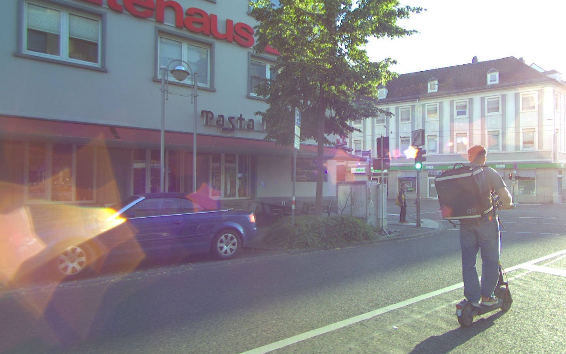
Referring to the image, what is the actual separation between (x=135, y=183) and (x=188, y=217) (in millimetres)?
12271

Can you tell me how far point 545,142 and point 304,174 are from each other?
29579 millimetres

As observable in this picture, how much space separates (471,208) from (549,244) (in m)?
6.60

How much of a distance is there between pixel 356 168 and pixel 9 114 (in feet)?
115

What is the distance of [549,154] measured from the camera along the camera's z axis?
1183 inches

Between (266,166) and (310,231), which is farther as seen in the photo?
(266,166)

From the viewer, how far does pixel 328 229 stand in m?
8.48

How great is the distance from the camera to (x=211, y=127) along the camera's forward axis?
37.6 feet

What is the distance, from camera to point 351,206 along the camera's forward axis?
1071cm

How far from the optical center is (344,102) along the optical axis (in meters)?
9.88

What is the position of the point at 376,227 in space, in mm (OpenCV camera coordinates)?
(3008, 1581, 10314)

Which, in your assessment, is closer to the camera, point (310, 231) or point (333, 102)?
point (310, 231)

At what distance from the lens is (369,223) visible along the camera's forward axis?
10310 millimetres

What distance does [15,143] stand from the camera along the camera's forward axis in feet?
27.7

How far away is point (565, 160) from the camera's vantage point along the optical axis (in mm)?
31759

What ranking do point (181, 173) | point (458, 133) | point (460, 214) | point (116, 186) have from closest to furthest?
point (460, 214)
point (116, 186)
point (181, 173)
point (458, 133)

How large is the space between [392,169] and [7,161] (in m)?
35.7

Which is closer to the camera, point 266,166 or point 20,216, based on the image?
point 20,216

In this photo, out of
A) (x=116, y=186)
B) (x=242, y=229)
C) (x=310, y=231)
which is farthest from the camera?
(x=116, y=186)

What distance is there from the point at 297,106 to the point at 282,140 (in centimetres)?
118

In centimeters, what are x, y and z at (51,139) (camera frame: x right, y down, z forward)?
(-519, -80, 733)

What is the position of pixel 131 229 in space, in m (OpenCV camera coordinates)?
(-2.66, 0.88, 5.71)

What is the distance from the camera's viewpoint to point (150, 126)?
10.2 meters
